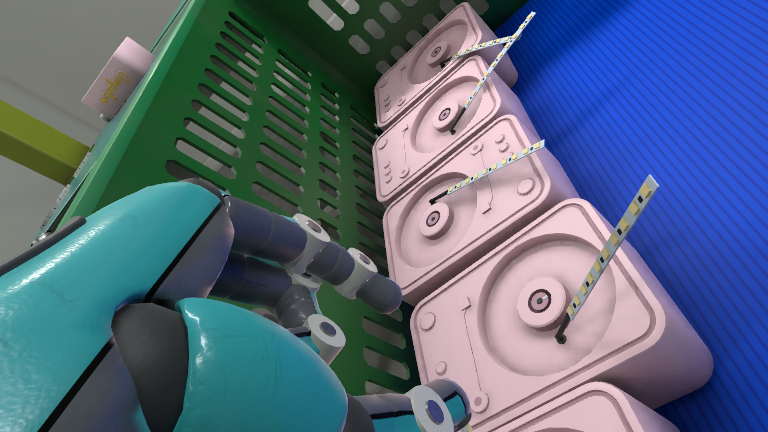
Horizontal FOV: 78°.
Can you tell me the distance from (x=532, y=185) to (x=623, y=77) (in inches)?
4.79

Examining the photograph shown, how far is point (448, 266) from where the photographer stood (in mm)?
264

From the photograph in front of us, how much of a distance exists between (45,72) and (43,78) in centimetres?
4.3

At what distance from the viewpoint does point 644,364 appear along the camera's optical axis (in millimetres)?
175

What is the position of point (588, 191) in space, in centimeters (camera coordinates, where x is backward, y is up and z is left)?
(-28.2, 1.5, -12.1)

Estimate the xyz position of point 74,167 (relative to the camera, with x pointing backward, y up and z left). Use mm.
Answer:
(-809, 82, 526)

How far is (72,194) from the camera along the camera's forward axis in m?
0.568

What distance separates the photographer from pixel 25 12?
2.491 metres

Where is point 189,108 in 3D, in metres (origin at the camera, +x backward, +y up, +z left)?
(-0.286, 0.065, 0.117)

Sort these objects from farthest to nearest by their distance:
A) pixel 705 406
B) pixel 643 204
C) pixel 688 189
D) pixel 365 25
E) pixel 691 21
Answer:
1. pixel 365 25
2. pixel 691 21
3. pixel 688 189
4. pixel 705 406
5. pixel 643 204

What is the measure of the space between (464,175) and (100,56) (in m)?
3.028

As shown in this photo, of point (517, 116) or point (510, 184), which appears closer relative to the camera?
point (510, 184)

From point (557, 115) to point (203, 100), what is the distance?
0.778 ft

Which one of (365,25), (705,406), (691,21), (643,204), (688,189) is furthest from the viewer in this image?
(365,25)

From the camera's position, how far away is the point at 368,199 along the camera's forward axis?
1.587 meters

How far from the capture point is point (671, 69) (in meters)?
0.282

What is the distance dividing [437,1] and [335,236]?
4.070 ft

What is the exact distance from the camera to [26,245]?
2.215m

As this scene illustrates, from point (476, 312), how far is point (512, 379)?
0.040 meters

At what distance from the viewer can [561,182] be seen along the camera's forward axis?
0.262 meters

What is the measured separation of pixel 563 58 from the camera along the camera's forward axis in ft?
1.172

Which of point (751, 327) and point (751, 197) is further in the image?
point (751, 197)

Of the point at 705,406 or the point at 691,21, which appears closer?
the point at 705,406
